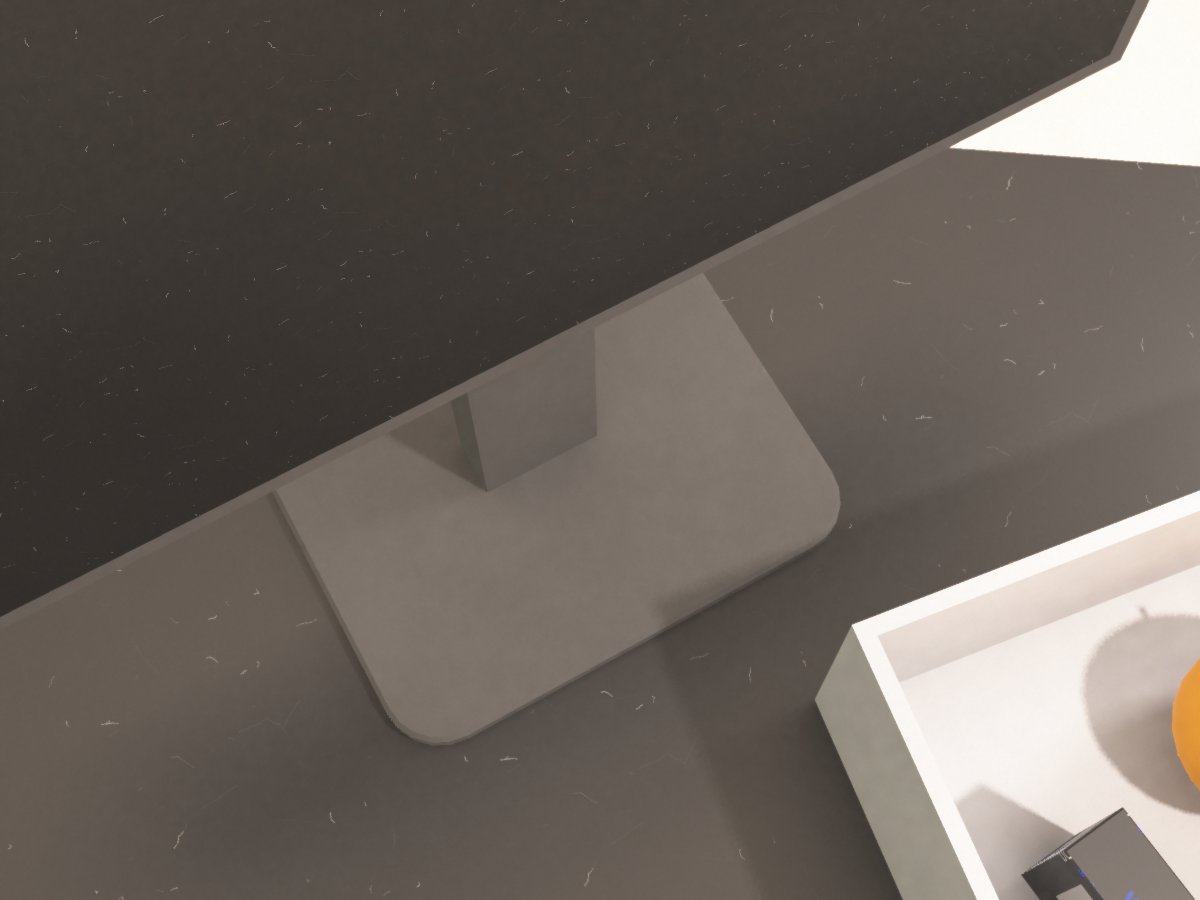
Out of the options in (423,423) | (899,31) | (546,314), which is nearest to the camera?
(899,31)

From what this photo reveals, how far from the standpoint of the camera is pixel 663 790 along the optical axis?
708 mm

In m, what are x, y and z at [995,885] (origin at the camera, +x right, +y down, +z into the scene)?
(0.161, 0.177, 0.690)

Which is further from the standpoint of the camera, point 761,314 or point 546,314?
point 761,314

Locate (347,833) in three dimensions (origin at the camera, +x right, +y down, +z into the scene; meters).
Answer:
(-0.104, 0.159, 0.702)

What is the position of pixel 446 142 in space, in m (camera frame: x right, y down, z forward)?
(-0.042, -0.084, 0.463)

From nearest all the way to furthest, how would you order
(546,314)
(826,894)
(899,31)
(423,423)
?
1. (899,31)
2. (546,314)
3. (826,894)
4. (423,423)

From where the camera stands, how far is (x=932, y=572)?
74.1 cm

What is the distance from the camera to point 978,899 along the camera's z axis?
57.4 cm

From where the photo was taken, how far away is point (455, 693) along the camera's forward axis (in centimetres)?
71.3

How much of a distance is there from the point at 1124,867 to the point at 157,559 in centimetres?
41.9

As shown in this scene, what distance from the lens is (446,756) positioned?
71.3 centimetres

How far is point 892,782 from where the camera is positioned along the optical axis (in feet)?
2.083

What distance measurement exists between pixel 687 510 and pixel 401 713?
0.151 metres

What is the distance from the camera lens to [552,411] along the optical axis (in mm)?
702

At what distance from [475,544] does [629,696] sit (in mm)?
93

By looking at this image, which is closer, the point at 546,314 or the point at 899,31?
the point at 899,31

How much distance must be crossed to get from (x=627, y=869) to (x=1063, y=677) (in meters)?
0.202

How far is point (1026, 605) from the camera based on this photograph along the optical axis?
0.667 m

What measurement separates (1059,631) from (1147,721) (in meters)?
0.051

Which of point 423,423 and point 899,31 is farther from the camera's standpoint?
point 423,423

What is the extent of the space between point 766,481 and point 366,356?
25.1 cm

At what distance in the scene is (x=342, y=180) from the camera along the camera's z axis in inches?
17.81
